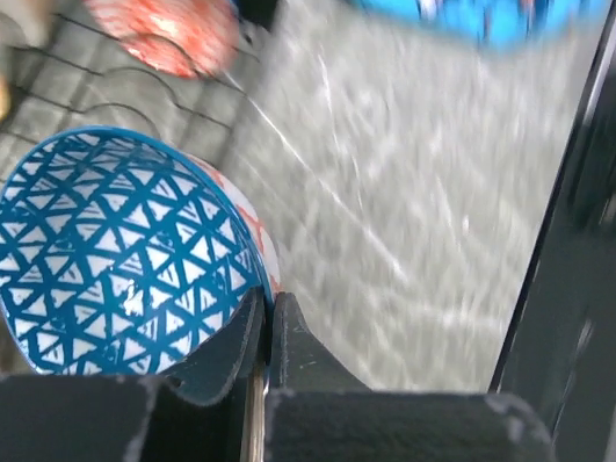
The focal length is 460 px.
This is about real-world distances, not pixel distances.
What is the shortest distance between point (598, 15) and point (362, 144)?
348 mm

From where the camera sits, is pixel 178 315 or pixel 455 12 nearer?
pixel 178 315

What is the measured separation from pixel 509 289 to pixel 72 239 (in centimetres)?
37.4

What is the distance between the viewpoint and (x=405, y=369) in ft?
1.247

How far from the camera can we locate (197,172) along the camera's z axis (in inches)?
5.48

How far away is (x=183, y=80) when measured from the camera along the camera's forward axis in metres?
0.394

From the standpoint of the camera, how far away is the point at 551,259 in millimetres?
439

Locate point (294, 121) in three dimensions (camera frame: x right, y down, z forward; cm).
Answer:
(-1.3, -9.8, 41.2)

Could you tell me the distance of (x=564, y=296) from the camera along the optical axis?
1.416 ft

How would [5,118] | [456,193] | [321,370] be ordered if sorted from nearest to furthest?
[321,370] < [5,118] < [456,193]

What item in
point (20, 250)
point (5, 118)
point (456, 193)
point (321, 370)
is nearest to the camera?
point (321, 370)

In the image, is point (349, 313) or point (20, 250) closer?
point (20, 250)

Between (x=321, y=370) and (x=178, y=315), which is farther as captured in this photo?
(x=178, y=315)

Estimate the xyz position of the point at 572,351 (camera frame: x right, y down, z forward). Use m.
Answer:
(0.243, 0.111, 0.418)

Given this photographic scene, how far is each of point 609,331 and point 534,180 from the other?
0.524 feet

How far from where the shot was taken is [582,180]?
46.3 centimetres

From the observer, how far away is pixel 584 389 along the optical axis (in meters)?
0.411

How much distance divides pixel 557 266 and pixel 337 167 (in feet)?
0.765

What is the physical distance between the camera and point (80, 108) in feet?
1.195

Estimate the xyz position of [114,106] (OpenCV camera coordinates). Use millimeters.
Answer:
(-160, -103, 372)

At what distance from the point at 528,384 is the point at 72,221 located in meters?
0.392

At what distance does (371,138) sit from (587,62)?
0.933 ft

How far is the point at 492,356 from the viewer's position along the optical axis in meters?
0.402
